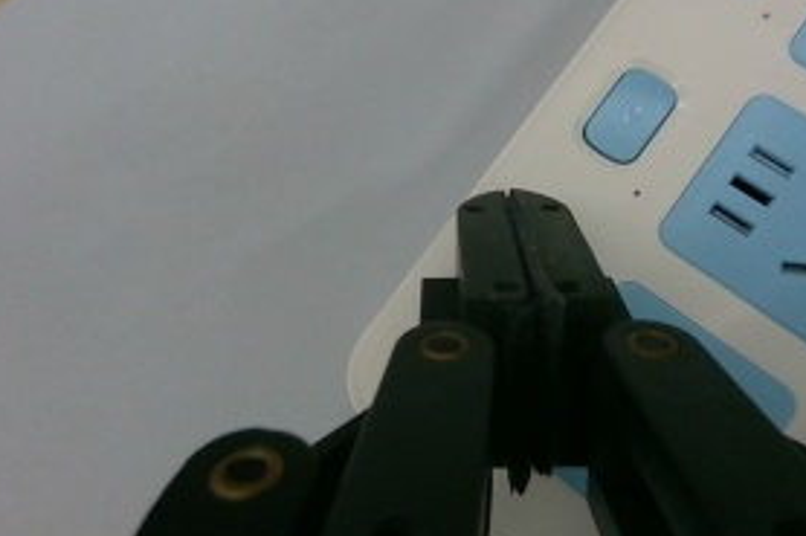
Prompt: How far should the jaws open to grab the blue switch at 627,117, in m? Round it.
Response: That'd be about 0.01m.

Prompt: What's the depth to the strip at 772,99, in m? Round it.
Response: It's roughly 0.11m from the lens.

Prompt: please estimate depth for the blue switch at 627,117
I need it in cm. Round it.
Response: 12cm from the camera.

